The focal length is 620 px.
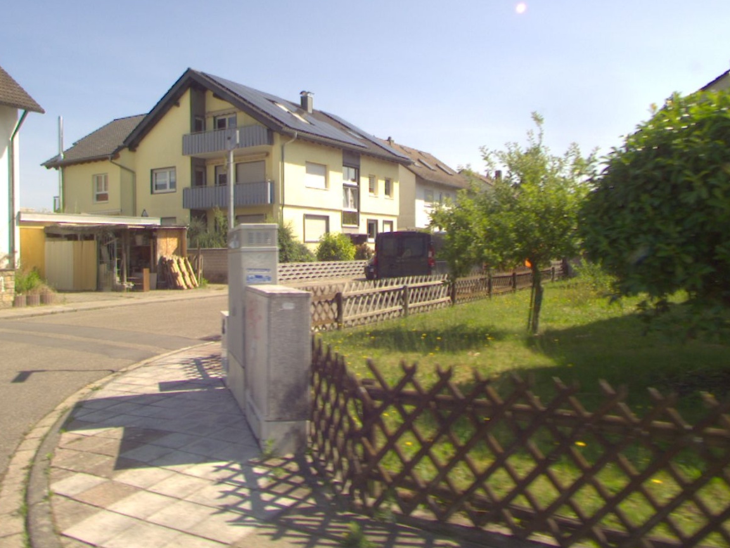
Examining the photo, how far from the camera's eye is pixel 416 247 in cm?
1982

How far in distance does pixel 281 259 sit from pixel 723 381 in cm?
439

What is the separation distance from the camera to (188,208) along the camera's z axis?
109ft

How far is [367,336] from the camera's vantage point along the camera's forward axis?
9.15 meters

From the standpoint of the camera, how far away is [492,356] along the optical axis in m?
7.27

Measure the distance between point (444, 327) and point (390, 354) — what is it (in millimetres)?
2742

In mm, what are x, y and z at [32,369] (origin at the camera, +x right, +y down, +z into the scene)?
(-4203, 1164, 7496)

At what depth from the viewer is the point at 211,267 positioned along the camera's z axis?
2726 centimetres

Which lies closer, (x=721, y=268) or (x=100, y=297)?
(x=721, y=268)

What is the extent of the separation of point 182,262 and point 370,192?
1893cm

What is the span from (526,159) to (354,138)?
30637 millimetres

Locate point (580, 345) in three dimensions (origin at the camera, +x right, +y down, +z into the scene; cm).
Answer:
(285, 91, 874)

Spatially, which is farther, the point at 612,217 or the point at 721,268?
the point at 612,217

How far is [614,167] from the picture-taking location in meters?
6.03

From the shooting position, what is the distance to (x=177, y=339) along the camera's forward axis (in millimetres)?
10446

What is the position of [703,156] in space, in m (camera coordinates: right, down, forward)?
(2.49, -0.85, 4.89)

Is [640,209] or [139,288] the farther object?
[139,288]

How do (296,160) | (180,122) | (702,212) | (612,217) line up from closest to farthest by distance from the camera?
(702,212) < (612,217) < (296,160) < (180,122)

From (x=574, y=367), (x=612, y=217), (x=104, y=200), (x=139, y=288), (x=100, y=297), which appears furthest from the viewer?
(x=104, y=200)

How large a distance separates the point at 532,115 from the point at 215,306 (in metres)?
10.0

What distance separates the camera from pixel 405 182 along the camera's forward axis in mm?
50033

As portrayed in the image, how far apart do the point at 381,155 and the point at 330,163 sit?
4520mm

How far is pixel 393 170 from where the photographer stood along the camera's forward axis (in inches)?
1632
